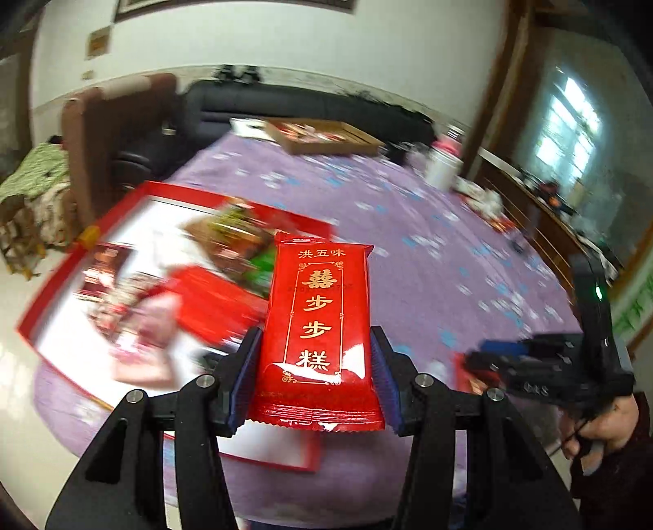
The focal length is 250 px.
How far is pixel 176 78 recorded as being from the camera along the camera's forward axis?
1.244m

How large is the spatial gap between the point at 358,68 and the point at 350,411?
1.947 m

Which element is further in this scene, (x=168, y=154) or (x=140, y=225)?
(x=168, y=154)

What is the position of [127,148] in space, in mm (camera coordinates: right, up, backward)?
(-1007, 638, -959)

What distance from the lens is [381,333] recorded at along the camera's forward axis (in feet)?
0.356

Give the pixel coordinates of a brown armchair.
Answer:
[110, 122]

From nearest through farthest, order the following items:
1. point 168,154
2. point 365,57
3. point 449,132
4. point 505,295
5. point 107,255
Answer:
point 107,255, point 505,295, point 449,132, point 168,154, point 365,57

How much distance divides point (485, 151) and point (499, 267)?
1.376m

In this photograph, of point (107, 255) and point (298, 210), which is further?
point (298, 210)

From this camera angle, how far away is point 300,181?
44.1 cm

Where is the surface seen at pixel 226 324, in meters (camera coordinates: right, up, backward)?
(-0.062, -0.040, -0.166)

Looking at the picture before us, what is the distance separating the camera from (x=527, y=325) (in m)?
0.291

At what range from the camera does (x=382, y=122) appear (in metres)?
1.452

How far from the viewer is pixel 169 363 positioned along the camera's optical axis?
0.504ft

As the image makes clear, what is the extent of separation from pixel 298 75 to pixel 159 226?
1.705 meters

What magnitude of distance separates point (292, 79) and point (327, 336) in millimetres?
1864

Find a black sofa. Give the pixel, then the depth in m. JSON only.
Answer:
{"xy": [286, 110], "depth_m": 1.346}

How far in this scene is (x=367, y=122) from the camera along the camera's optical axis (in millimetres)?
1442

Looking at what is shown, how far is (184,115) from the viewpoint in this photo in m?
1.239
